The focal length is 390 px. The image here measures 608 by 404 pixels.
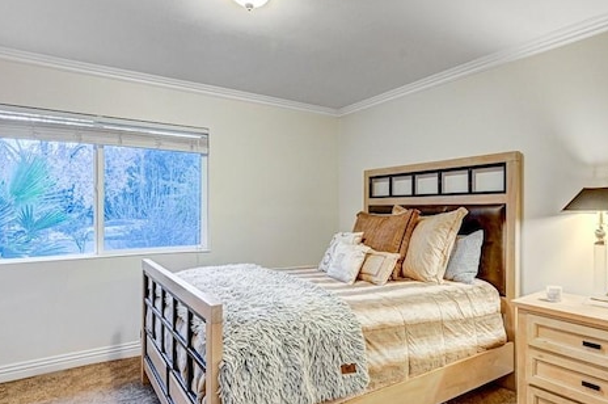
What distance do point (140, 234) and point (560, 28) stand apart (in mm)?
3606

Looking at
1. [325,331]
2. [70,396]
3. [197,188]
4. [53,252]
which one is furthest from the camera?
[197,188]

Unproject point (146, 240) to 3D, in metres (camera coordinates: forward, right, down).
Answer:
(3.61, -1.43, 0.35)

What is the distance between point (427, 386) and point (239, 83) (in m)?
2.92

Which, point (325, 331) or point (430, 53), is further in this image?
point (430, 53)

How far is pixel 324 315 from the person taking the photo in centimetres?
189

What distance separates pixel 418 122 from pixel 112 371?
332cm

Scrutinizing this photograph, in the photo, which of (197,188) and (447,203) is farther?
(197,188)

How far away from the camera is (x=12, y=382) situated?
293 centimetres

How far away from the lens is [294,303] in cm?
195

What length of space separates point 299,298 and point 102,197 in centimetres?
223

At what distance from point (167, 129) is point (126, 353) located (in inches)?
78.3

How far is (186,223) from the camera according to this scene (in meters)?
3.79

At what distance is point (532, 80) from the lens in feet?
8.95

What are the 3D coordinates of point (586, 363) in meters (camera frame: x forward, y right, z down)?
(1.96, 1.46, 0.84)

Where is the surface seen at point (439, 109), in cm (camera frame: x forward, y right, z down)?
(340, 120, -82)

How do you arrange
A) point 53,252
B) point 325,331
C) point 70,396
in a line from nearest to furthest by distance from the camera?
1. point 325,331
2. point 70,396
3. point 53,252

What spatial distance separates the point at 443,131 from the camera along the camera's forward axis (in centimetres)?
337

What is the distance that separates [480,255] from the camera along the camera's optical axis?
2.89 metres

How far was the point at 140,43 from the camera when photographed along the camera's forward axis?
2.81 metres

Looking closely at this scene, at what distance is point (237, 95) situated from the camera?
393 cm

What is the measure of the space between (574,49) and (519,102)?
1.50ft
